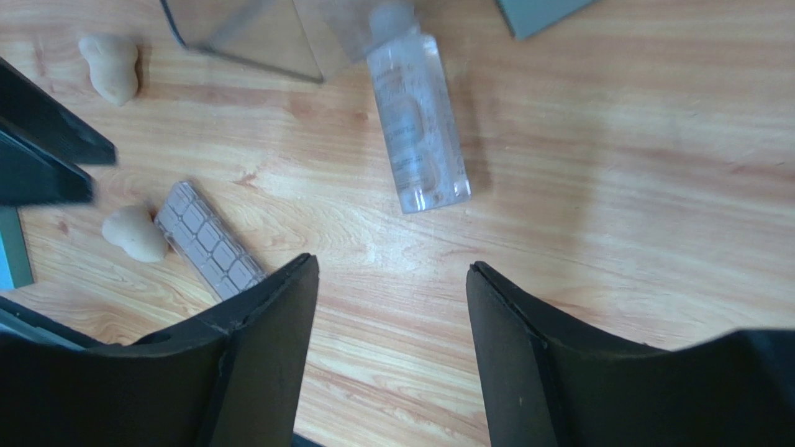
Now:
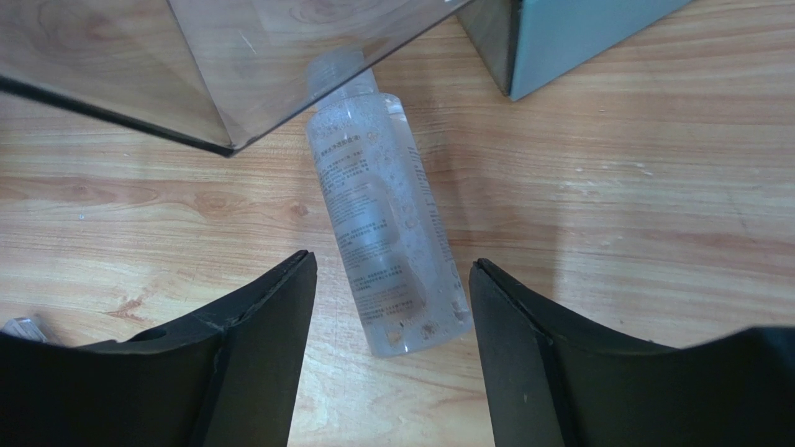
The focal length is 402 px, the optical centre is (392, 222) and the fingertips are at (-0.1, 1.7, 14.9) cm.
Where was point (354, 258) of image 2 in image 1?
[394, 149]
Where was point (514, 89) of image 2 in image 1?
[516, 31]
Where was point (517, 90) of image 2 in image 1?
[518, 31]
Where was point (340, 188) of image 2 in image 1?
[387, 102]
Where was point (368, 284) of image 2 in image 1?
[401, 166]
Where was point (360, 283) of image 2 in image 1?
[397, 166]
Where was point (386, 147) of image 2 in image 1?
[420, 75]
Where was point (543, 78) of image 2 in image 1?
[542, 21]
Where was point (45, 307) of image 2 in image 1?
[194, 175]
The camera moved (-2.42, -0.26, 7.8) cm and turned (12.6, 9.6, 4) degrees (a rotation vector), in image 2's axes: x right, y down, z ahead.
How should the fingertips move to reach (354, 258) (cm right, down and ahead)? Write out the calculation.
In image 1: (394, 149)
Lens distortion: small
Corrected for the turn = (394, 149) rotated by (-12.6, -9.6, -4) degrees = (324, 240)
Shift in x = 324 - 354 = -30 px
Pixels from centre = 324 - 392 = -68 px
Depth = (focal length × move right - pixels from centre × move ahead) / shift = (402 × (-2.42) - (-68) × 7.8) / (-30) = (-972.84 - (-530.4)) / (-30) = -442.44 / (-30) = 14.7 cm
Right of the camera = (x - centre x) × depth / focal length = (354 - 392) × 14.7 / 402 = -1.4 cm
Down from the camera = (y - centre y) × depth / focal length = (258 - 222) × 14.7 / 402 = 1.3 cm
From the fingertips = (right, down, depth) - fingertips = (-1.4, 1.3, 14.7) - (-0.1, 1.7, 14.9) = (-1.3, -0.4, -0.2) cm
Between the fingers? yes
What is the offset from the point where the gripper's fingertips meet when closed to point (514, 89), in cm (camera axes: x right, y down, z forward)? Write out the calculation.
In image 1: (516, 31)
Lens distortion: small
Corrected for the turn = (516, 31) rotated by (-12.6, -9.6, -4) degrees = (430, 130)
Shift in x = 430 - 514 = -84 px
Pixels from centre = 430 - 392 = 38 px
Depth = (focal length × move right - pixels from centre × move ahead) / shift = (402 × (-2.42) - 38 × 7.8) / (-84) = (-972.84 - 296.4) / (-84) = -1269.24 / (-84) = 15.1 cm
Right of the camera = (x - centre x) × depth / focal length = (514 - 392) × 15.1 / 402 = 4.6 cm
Down from the camera = (y - centre y) × depth / focal length = (89 - 222) × 15.1 / 402 = -5.0 cm
From the fingertips = (right, down, depth) - fingertips = (4.6, -5.0, 15.1) - (-0.1, 1.7, 14.9) = (4.7, -6.7, 0.2) cm
Between the fingers? no
